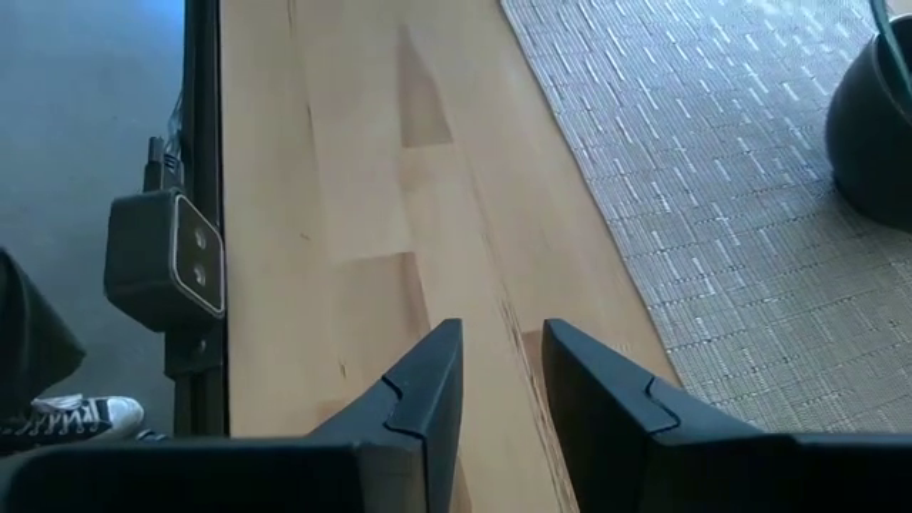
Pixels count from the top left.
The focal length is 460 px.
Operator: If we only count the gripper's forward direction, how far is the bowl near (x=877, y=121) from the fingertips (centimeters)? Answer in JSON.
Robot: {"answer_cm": 16.1}
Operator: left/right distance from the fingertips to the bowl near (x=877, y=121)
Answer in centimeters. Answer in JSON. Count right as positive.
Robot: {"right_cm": 21.2}
